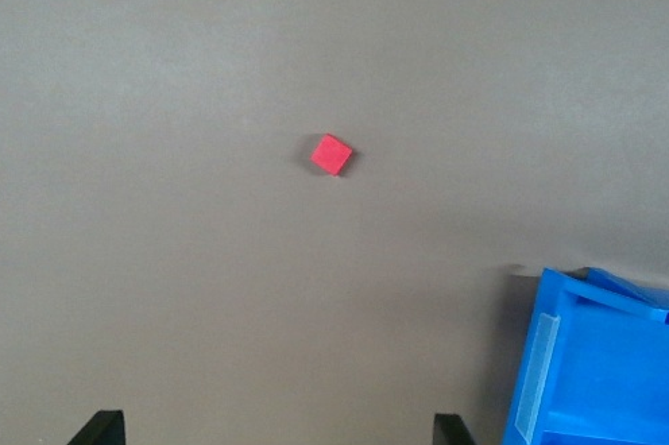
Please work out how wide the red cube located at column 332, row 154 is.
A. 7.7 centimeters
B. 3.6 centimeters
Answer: B
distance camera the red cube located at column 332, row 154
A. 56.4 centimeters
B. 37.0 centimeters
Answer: A
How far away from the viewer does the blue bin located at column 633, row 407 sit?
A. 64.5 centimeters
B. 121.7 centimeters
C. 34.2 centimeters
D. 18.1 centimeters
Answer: A
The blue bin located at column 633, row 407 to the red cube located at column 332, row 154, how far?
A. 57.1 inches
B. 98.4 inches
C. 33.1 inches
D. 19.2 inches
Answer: D
